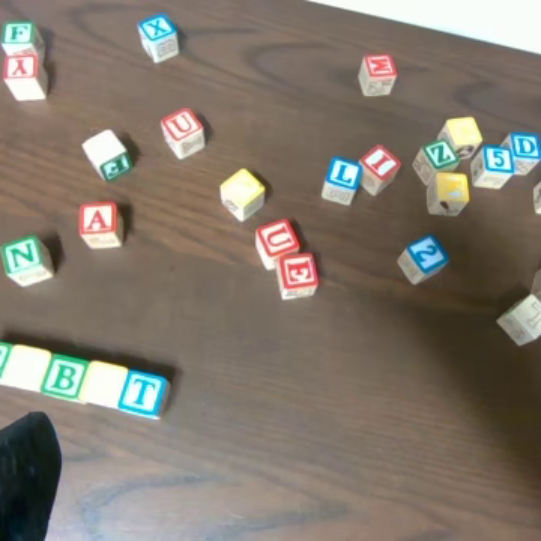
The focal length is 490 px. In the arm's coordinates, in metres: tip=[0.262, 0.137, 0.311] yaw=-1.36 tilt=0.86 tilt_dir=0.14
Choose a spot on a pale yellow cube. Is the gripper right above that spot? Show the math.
Pale yellow cube: at (105, 377)
Going straight down, the gripper lands at: (261, 477)
Gap right in the picture ≈ -0.122 m
Gap up in the picture ≈ 0.068 m
Picture right, in the arm's axes = (cos(yaw), sin(yaw)) = (cos(-1.36), sin(-1.36)) = (0.209, -0.978)
Picture up, in the arm's axes = (-sin(yaw), cos(yaw)) = (0.978, 0.209)
Move = gap right × picture right + gap up × picture up = -0.122 × (0.209, -0.978) + 0.068 × (0.978, 0.209) = (0.041, 0.134) m
Goal = tip + move = (0.262, 0.137) + (0.041, 0.134) = (0.303, 0.271) m
Length of the move = √(0.041² + 0.134²) = 0.140 m
Lined up (within 0.02 m)? 0.140 ≥ 0.02, so no
